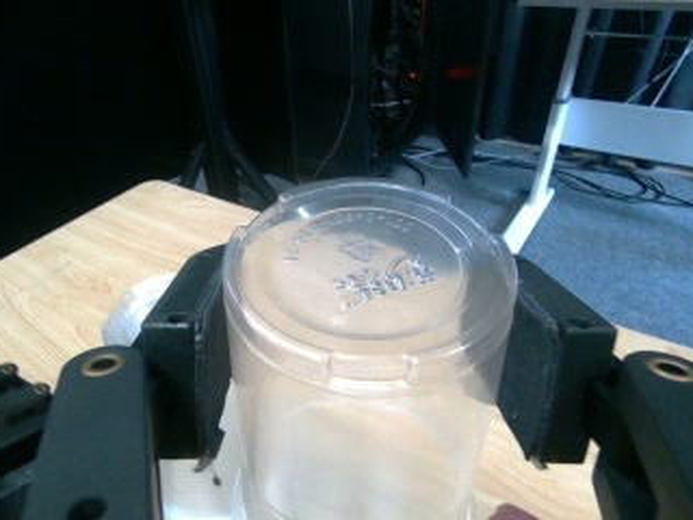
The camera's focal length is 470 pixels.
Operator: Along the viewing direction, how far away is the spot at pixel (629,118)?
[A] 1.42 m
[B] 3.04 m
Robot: [A] 1.42 m
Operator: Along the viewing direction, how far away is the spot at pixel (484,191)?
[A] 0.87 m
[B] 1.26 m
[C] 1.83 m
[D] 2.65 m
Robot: [C] 1.83 m
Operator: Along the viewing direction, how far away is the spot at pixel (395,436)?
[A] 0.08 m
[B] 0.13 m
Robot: [A] 0.08 m
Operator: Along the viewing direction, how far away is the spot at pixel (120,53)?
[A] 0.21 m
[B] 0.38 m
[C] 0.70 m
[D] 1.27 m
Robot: [D] 1.27 m
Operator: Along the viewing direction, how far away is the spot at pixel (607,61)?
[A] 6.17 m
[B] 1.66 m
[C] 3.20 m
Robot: [B] 1.66 m
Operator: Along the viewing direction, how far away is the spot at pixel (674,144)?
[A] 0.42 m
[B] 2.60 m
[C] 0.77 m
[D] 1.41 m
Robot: [D] 1.41 m
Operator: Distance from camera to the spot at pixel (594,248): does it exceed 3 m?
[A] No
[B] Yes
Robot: [A] No
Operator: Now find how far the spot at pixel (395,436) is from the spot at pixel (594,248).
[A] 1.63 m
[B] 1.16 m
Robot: [A] 1.63 m
